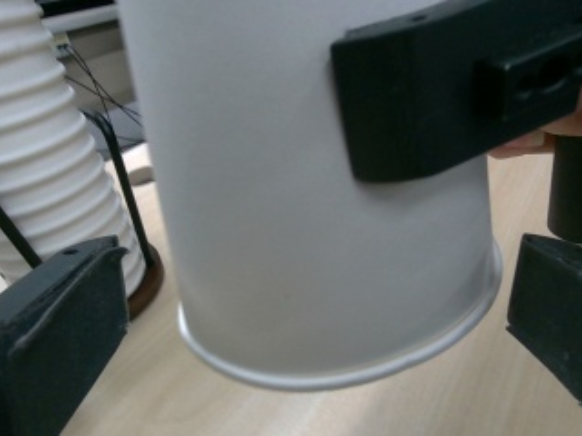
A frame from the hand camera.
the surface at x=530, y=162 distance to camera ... 385 millimeters
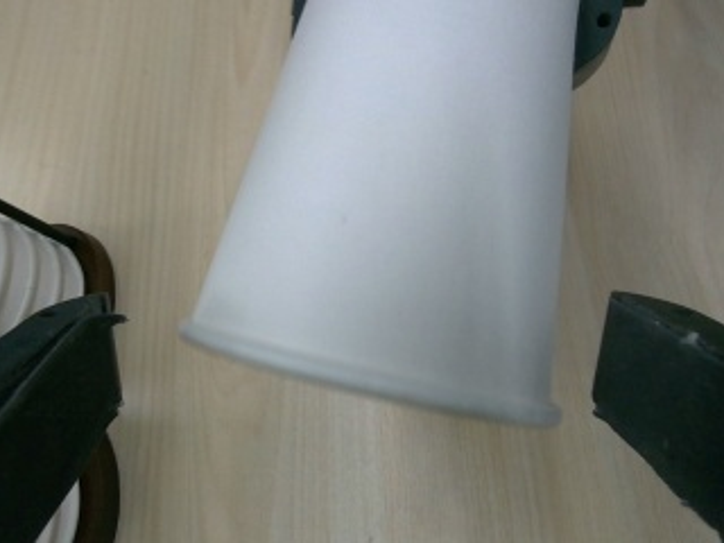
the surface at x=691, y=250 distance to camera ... 169 millimeters
